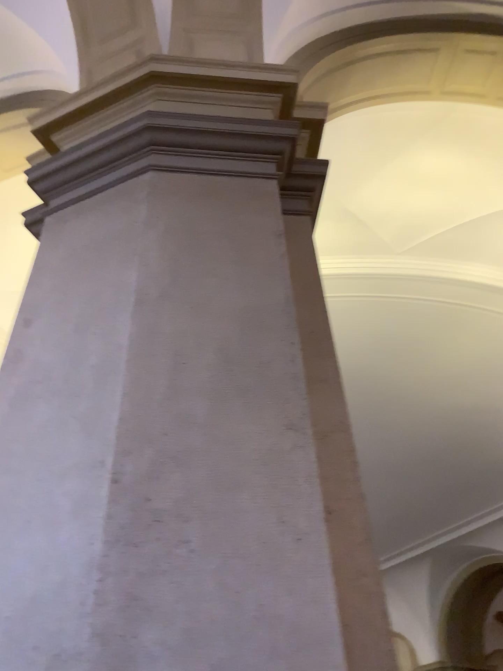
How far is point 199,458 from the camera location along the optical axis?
1496mm

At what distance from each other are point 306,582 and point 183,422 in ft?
1.74

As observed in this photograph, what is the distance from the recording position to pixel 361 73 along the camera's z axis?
14.0 feet

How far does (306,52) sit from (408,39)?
102cm

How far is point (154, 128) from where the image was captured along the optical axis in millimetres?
2523

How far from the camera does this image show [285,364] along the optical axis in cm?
174

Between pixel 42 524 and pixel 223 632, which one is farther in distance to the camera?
pixel 42 524

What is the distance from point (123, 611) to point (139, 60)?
9.83 feet

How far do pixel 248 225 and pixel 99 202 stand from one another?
70 cm

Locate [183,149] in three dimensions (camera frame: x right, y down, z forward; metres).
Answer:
(-0.31, -0.83, 2.50)

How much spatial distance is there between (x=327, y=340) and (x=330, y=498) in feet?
2.14

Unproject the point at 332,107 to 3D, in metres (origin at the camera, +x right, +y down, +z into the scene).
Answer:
(0.64, -1.82, 4.49)

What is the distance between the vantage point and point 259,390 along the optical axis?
167cm

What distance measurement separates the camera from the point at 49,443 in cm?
162

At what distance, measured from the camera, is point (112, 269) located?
6.76 feet

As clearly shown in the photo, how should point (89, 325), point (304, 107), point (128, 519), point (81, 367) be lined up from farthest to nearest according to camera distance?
point (304, 107), point (89, 325), point (81, 367), point (128, 519)

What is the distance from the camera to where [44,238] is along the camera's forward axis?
247 cm

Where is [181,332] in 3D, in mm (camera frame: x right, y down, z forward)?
(-231, -3, 1795)

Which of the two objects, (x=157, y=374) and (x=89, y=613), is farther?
(x=157, y=374)

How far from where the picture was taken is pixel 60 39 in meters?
3.67

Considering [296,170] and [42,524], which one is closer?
[42,524]

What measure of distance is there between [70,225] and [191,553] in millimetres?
1590

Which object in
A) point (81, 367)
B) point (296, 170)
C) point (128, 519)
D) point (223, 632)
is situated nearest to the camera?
point (223, 632)
